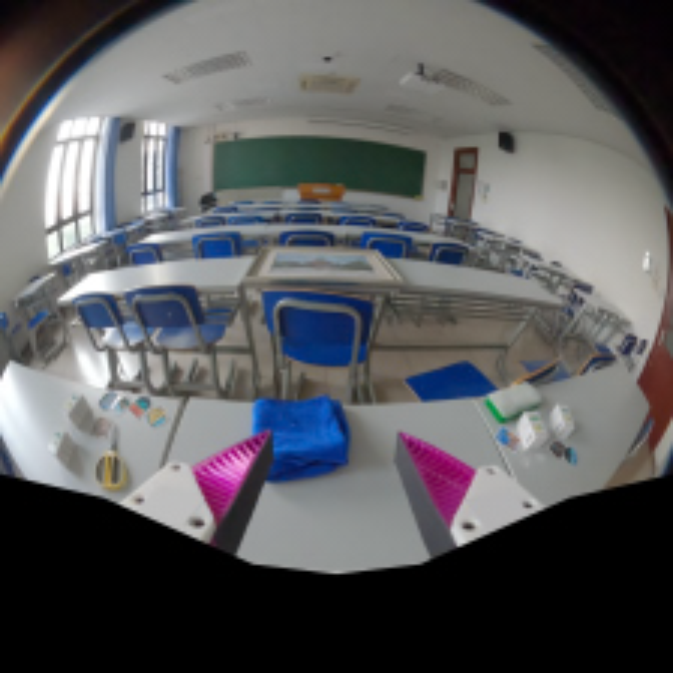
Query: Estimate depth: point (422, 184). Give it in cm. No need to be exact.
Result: 627 cm or so.
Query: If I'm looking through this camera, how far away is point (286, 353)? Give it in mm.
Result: Point (286, 353) sits about 1117 mm away.
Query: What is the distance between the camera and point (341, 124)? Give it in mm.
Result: Looks like 5081 mm.
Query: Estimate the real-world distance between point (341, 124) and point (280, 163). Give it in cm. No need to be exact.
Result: That's roughly 189 cm.
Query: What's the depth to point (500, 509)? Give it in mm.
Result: I'd estimate 62 mm.
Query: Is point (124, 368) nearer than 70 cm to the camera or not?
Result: nope
